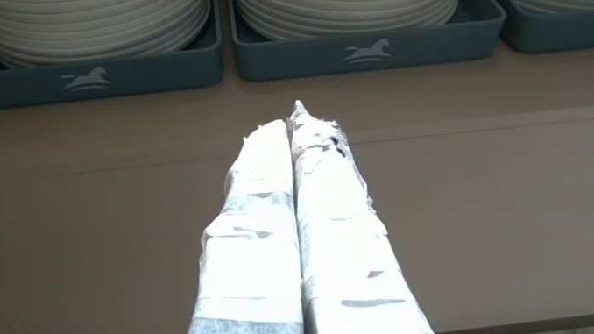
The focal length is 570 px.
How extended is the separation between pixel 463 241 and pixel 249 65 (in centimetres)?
28.6

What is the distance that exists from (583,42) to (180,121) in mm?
383

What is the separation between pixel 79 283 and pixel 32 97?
0.193 metres

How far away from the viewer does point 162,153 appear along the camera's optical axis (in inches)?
18.29

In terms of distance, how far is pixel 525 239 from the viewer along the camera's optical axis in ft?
1.999

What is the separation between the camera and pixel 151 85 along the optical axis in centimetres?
51.1

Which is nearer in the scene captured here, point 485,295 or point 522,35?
point 522,35

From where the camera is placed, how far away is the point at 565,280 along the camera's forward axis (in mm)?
675

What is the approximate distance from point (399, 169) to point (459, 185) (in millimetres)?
67

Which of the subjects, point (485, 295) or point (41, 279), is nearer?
point (41, 279)

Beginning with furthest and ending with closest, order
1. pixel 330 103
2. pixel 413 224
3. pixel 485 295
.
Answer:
pixel 485 295 > pixel 413 224 > pixel 330 103

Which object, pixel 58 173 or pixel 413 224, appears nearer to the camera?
pixel 58 173

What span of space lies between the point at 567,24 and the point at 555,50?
2.7cm

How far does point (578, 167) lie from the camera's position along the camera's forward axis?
54.6cm

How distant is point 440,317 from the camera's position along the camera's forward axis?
27.19 inches

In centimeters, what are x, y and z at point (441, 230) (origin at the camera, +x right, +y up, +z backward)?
(14.2, -6.3, -57.8)

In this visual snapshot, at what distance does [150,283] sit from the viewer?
572 millimetres

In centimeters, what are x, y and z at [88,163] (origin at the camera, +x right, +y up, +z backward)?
(-17.7, 0.3, -45.8)

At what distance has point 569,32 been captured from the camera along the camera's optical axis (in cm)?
54.0

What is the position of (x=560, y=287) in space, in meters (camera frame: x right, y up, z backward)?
(0.304, -0.140, -0.682)

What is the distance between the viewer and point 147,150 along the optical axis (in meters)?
0.464

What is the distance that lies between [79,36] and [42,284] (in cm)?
25.5

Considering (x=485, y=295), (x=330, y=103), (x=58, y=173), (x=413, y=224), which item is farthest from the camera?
(x=485, y=295)
